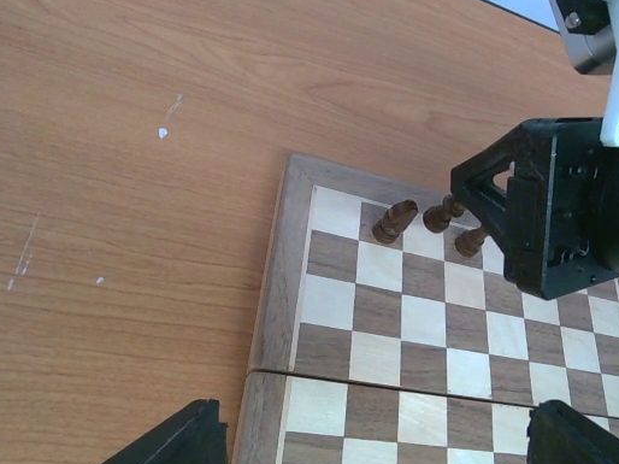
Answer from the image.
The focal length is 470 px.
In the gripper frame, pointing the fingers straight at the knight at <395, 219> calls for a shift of 1.0 cm right and 2.6 cm down.
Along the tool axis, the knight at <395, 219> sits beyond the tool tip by 19.7 cm.
